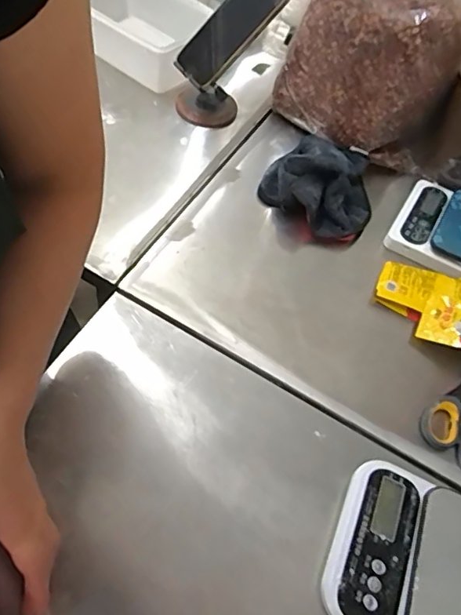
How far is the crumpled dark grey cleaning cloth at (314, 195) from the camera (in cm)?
65.1
